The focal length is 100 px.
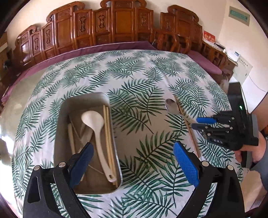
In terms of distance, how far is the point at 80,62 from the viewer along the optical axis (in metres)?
0.433

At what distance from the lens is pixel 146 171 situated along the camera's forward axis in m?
0.185

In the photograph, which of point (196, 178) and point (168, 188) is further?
point (168, 188)

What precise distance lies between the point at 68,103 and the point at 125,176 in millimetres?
212

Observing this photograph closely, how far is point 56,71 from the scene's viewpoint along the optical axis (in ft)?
1.287

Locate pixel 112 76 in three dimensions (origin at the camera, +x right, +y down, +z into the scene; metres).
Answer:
(-0.078, -0.141, 0.359)

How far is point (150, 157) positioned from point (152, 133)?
0.059 meters

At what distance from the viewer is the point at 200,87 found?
0.368 m

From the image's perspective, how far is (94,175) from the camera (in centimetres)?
17.1

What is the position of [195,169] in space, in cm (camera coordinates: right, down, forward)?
(5.1, 4.5, 6.5)

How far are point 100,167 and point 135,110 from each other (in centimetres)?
16.4

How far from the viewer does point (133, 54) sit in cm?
49.0

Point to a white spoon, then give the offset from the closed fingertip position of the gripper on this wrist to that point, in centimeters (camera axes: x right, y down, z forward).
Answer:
[95,123], offset (-8.1, -1.4, 7.7)

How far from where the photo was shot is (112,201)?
142 mm

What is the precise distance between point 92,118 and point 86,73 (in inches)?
10.29

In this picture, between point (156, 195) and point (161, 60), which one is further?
point (161, 60)

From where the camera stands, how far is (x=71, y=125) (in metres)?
0.224

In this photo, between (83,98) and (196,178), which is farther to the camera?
(83,98)
